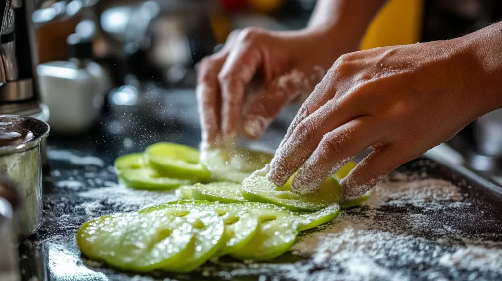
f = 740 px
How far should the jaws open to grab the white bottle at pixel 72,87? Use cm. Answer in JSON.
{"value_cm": 7.8}
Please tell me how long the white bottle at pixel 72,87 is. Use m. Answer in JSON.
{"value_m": 0.115}
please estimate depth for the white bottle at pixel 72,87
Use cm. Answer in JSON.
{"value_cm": 84.2}
